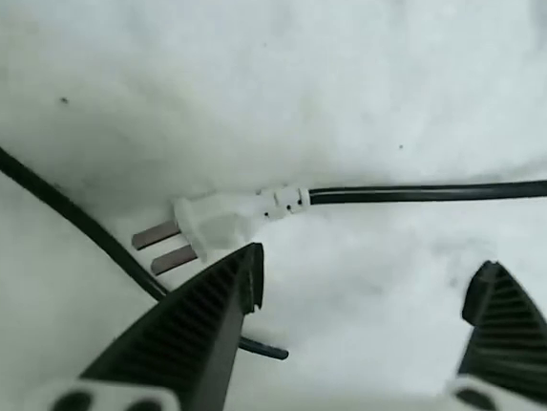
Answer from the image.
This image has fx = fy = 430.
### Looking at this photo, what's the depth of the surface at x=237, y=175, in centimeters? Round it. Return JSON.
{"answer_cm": 13}

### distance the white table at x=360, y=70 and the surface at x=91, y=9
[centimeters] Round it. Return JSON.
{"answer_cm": 7}

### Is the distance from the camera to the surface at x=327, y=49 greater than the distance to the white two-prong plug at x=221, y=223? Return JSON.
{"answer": false}

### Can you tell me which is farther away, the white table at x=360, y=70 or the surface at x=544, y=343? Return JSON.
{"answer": "white table at x=360, y=70"}

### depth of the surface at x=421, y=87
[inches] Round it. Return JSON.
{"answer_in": 5}

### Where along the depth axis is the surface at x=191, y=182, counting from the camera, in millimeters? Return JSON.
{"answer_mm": 131}

